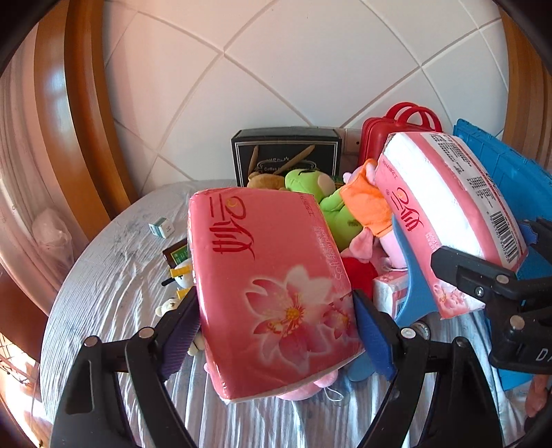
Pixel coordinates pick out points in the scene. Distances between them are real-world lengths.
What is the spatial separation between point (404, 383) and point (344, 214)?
1.068 ft

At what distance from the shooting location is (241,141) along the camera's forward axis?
0.49 m

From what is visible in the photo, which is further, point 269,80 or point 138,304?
point 269,80

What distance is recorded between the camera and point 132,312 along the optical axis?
325mm

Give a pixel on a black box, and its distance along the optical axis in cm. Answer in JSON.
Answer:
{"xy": [286, 155], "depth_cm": 50.4}

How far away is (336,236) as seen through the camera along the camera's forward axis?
1.207ft

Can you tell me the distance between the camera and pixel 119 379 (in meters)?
0.22

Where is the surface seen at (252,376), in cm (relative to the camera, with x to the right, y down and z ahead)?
(-0.9, 5.8, 7.1)

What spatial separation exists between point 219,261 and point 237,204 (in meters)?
0.03

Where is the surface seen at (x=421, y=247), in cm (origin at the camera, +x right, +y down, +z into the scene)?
(8.6, 0.9, 10.4)

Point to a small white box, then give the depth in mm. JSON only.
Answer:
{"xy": [162, 227], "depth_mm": 469}

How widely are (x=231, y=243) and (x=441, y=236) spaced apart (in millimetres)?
111

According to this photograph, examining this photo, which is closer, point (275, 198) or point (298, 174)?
point (275, 198)

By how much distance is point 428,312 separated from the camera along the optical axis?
25.0 cm

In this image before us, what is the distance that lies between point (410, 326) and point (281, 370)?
30.5cm

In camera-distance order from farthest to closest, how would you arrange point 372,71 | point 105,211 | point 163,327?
point 105,211 → point 372,71 → point 163,327

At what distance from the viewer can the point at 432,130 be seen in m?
0.41

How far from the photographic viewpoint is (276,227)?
0.11 m

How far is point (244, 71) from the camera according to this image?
18.45 inches

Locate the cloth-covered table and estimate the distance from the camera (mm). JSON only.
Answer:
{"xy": [104, 293], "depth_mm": 353}
